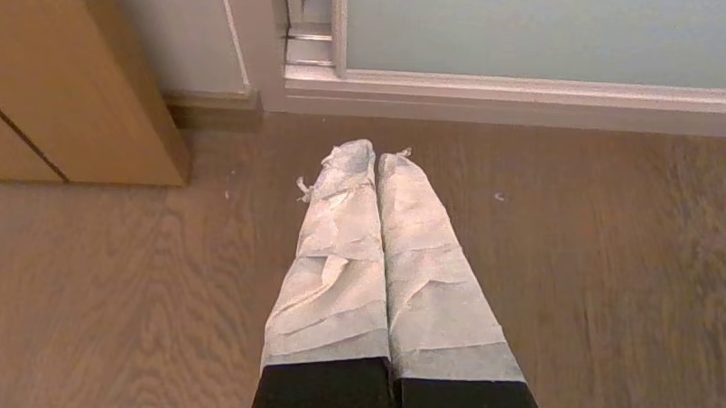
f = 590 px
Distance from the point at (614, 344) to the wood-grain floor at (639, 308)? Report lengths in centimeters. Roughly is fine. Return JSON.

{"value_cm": 6}

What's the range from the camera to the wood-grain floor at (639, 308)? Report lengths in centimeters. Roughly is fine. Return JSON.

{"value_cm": 74}

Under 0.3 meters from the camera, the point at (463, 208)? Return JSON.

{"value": false}

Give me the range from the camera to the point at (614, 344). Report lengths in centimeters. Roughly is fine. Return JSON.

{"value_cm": 72}

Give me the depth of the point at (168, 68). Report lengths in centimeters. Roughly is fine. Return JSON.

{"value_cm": 70}

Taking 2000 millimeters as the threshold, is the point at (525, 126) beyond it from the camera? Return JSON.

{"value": false}

